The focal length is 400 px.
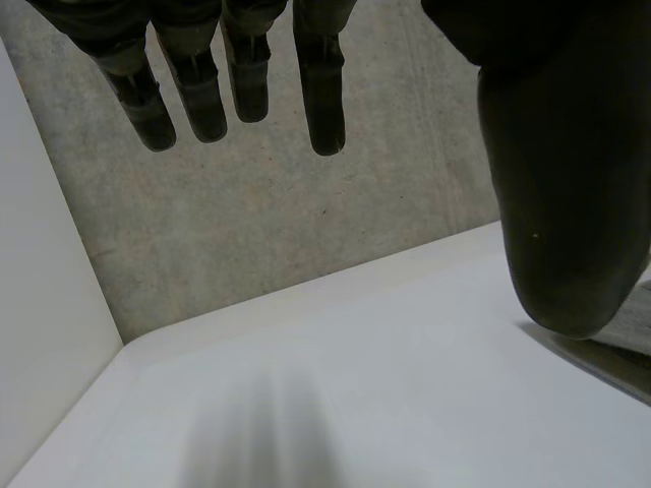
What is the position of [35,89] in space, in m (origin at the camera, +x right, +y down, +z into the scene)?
(-0.403, -0.218, 0.547)

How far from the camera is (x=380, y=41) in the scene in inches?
24.26

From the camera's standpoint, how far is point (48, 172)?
542mm

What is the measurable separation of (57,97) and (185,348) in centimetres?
39.6

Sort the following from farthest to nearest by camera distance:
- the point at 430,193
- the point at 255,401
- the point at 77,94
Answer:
the point at 430,193
the point at 77,94
the point at 255,401

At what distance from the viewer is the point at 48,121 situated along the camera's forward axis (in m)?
0.556

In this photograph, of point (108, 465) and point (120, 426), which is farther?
point (120, 426)

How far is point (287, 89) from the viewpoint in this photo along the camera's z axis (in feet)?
1.980

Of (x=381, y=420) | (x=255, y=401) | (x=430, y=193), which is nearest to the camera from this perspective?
(x=381, y=420)

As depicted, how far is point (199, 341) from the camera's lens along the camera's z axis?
50.7 centimetres

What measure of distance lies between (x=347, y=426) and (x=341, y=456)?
28mm

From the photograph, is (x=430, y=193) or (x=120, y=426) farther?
(x=430, y=193)

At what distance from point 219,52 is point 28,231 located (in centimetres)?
34.8

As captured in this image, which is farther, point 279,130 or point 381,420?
point 279,130

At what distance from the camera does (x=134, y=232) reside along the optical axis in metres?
0.598

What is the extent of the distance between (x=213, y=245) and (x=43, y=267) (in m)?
0.223

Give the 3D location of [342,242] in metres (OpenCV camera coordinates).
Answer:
(0.026, -0.008, 0.653)

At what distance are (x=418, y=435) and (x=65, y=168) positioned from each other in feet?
1.933

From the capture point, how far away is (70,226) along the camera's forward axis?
56.0 cm

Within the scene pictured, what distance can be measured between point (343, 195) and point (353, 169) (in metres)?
0.045

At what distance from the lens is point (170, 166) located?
593 millimetres

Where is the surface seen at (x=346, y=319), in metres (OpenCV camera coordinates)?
(0.022, 0.081, 0.445)

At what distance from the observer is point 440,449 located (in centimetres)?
21.7
